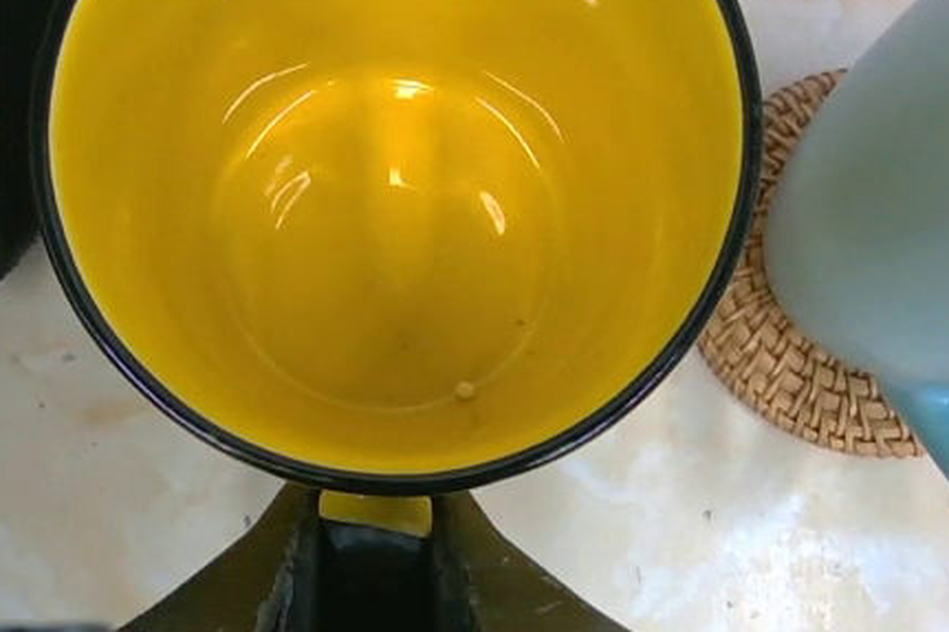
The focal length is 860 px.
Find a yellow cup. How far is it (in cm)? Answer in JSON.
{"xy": [399, 113], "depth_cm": 17.1}
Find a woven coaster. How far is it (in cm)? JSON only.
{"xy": [800, 388], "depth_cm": 20.9}
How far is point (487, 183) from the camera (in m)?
0.175
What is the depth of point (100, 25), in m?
0.109
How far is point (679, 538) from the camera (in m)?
0.213
